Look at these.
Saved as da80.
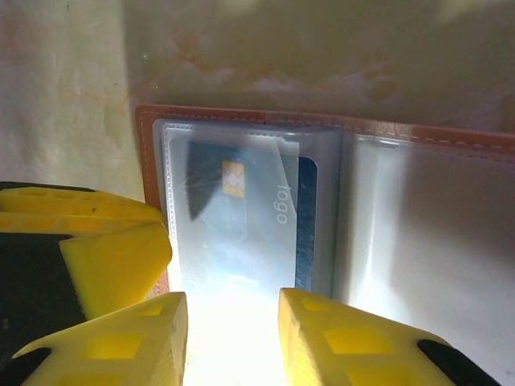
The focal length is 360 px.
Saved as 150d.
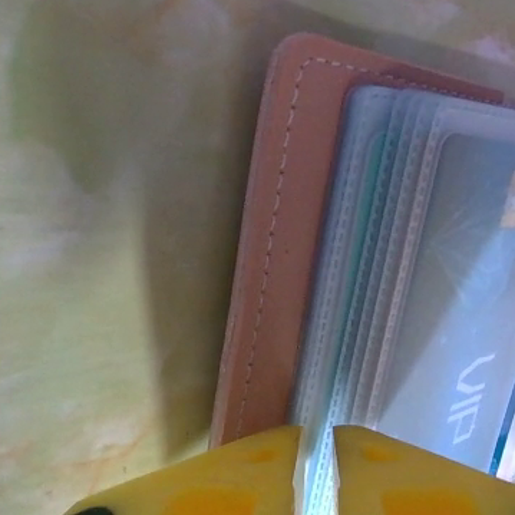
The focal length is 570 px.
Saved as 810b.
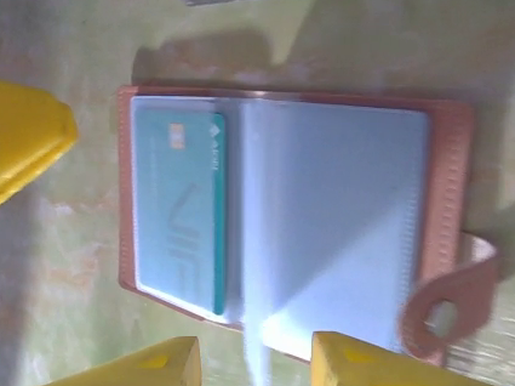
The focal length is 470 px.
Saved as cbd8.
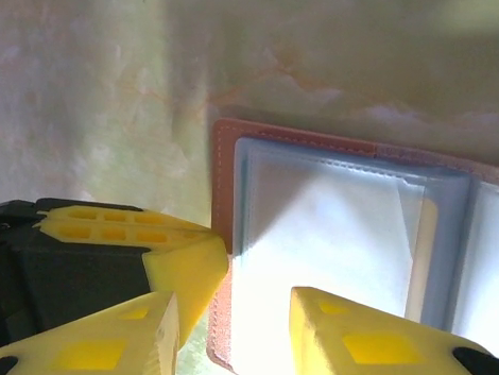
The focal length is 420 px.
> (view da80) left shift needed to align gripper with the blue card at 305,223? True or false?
false
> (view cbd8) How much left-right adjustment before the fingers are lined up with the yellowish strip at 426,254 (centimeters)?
right by 4.8
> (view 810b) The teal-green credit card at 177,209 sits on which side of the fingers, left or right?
left
